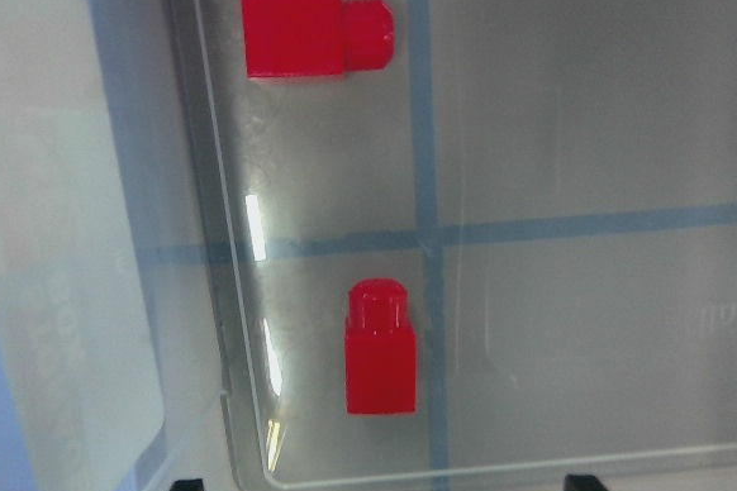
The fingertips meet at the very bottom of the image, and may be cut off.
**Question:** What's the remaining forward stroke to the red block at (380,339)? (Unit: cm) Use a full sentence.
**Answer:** The remaining forward travel before the fingers are even with the red block at (380,339) is 9 cm.

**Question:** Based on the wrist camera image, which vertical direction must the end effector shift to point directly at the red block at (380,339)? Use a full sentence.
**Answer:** Pointing the TCP at the red block at (380,339) means moving it in the image up.

